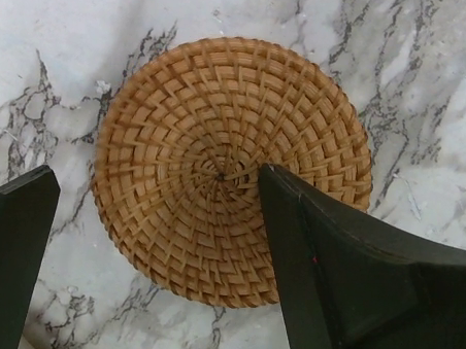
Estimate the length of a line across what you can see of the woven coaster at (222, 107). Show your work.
Physical span ≈ 10.5 cm
Edge pixels: (133, 263), (319, 69)
Apparent span = √((319 - 133)² + (263 - 69)²) = 269 px
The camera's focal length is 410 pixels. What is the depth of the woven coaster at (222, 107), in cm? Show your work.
Depth = focal length · physical span / apparent span = 410 · 10.5 / 269 = 16.0 cm
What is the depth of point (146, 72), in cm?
15.7
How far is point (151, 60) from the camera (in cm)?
16.0
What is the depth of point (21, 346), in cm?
17.9
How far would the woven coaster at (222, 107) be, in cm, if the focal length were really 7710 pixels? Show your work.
Depth = focal length · physical span / apparent span = 7710 · 10.5 / 269 = 300.9 cm
